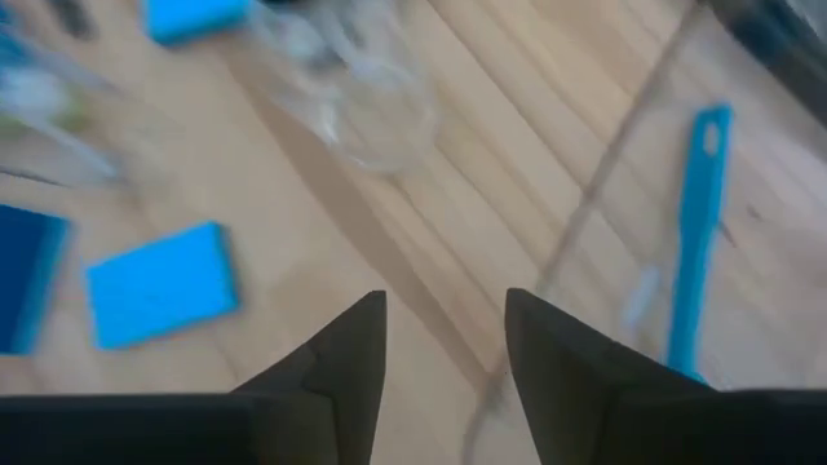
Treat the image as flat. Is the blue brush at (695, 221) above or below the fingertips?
above
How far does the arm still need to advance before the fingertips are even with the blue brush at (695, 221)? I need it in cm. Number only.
13
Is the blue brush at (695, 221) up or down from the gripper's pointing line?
down
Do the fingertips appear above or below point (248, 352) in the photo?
above
